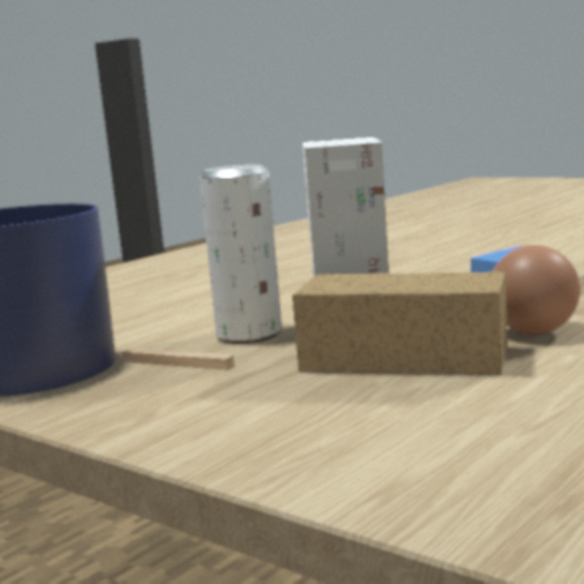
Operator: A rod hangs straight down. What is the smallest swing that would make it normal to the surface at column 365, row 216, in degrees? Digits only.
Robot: 90
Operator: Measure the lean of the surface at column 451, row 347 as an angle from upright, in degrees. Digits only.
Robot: 0
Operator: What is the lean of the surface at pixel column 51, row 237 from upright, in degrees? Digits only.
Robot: 0
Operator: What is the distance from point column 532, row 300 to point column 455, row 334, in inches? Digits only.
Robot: 3
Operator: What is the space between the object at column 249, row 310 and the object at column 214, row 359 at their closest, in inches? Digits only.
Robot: 2
